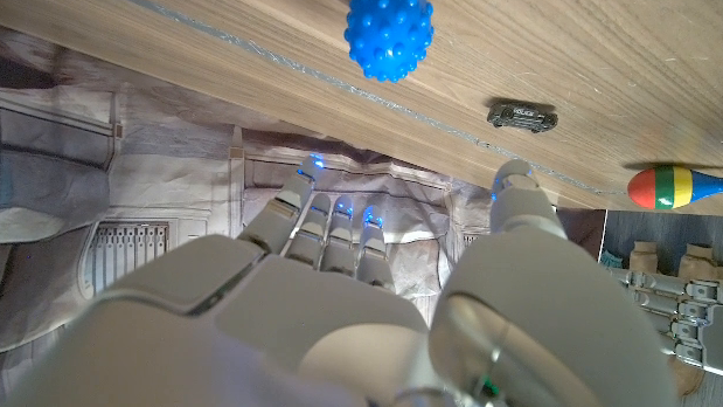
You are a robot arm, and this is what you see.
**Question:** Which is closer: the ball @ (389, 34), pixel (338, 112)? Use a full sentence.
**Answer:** The nearer to the camera, of the ball @ (389, 34) and pixel (338, 112), is the ball @ (389, 34).

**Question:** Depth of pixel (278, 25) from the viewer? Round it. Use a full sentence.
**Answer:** The distance from the camera to pixel (278, 25) is 27 centimetres.

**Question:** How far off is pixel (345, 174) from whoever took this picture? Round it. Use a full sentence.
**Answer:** From the viewpoint of this photo, pixel (345, 174) is 60 centimetres away.

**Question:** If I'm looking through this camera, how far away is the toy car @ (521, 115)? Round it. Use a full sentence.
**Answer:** From where the picture was taken, the toy car @ (521, 115) is about 30 centimetres away.

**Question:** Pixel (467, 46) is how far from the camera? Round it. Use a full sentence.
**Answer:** From the lens, pixel (467, 46) is about 23 centimetres away.

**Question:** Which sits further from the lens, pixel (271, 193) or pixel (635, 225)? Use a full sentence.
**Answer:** Given pixel (635, 225) and pixel (271, 193), the farther one from the lens is pixel (635, 225).

